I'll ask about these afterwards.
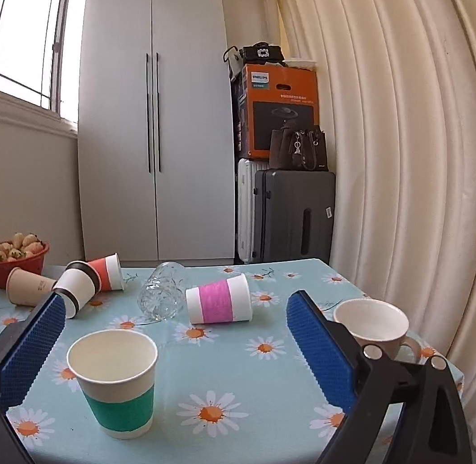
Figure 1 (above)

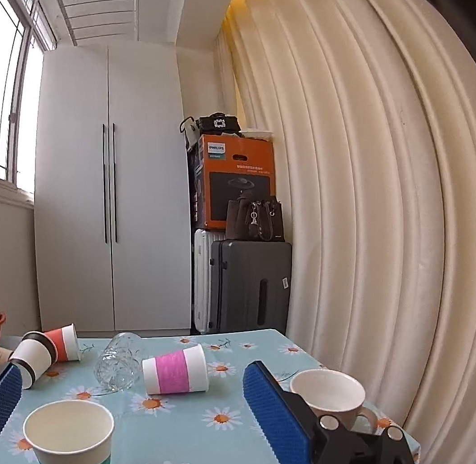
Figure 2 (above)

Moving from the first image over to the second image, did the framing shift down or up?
up
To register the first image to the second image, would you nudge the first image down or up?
down
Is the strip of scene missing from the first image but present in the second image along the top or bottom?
top
